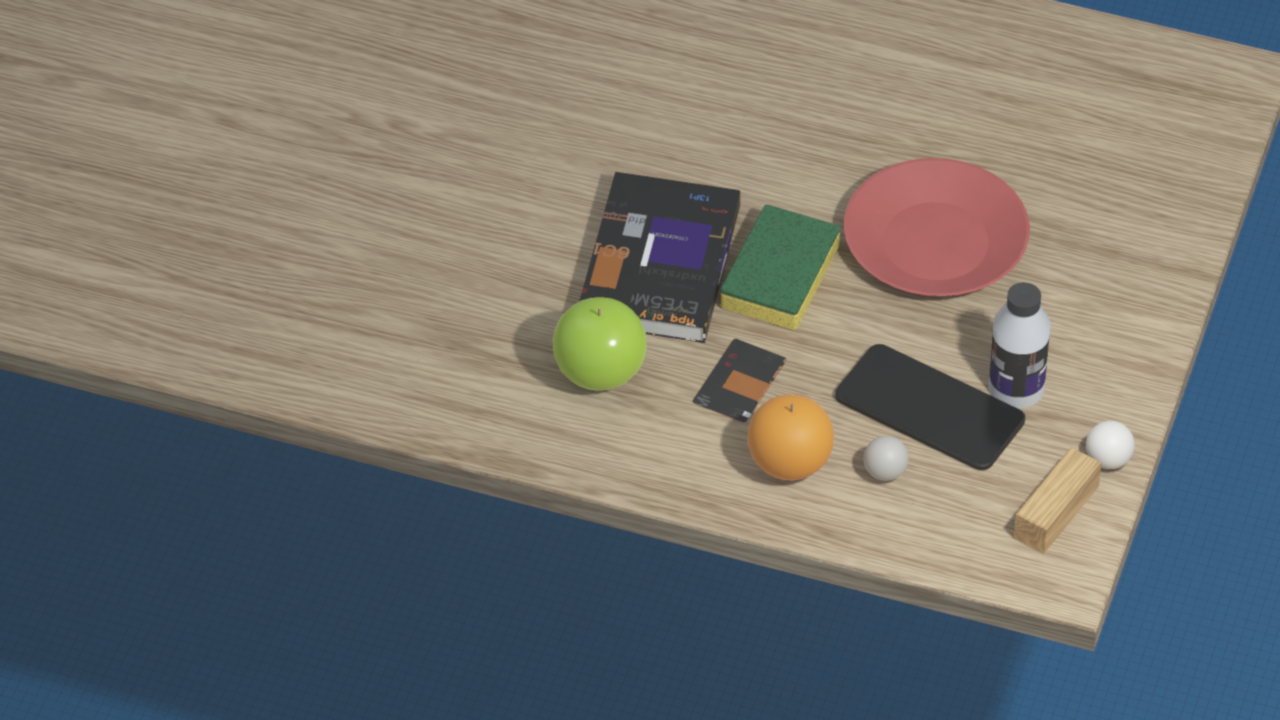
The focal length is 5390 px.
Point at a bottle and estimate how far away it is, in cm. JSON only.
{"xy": [1020, 348], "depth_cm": 475.7}
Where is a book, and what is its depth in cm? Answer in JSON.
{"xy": [663, 252], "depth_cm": 491.2}
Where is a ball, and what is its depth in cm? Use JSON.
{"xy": [1110, 444], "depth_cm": 474.2}
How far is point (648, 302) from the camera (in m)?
4.87
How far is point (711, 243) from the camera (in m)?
4.92
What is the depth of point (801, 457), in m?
4.72
